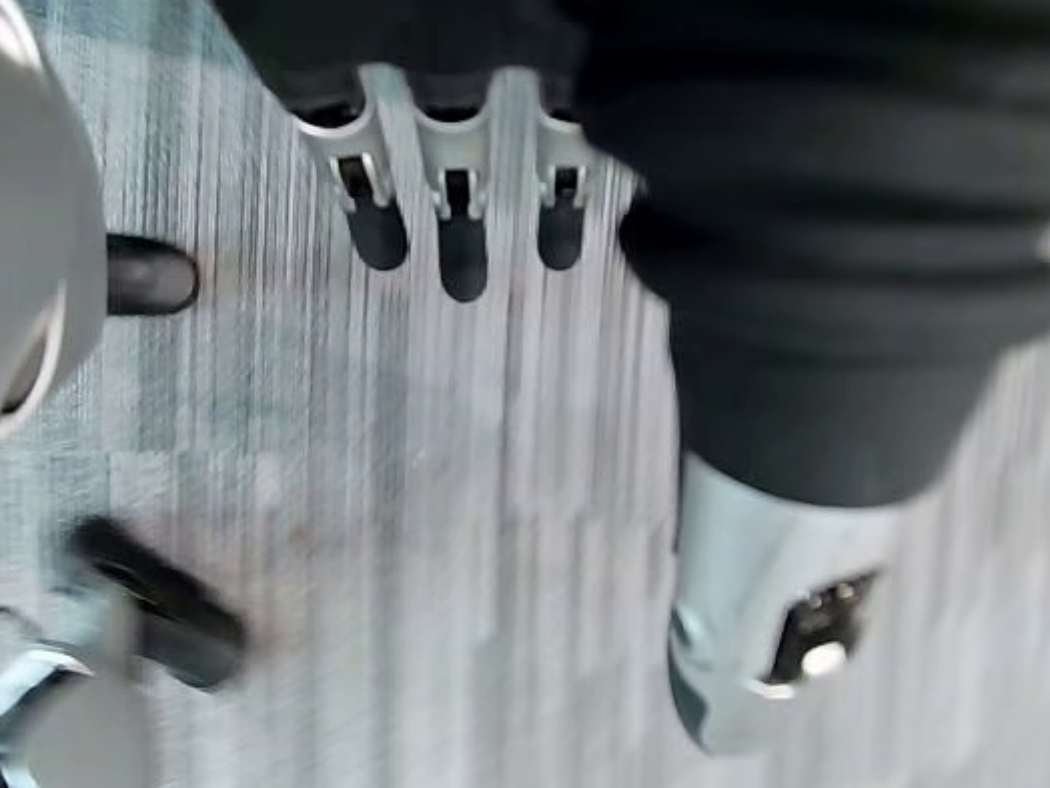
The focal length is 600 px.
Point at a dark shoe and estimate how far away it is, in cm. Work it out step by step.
Location: (153, 275)
Edge pixels: (152, 239), (152, 313)
Span in pixels = 313 - 239 = 74 px
Physical span ≈ 6.3 cm
Distance = focal length · physical span / span in pixels = 600 · 6.3 / 74 = 51.1 cm
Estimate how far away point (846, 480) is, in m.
0.112
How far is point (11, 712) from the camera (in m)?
0.314
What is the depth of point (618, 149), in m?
0.066
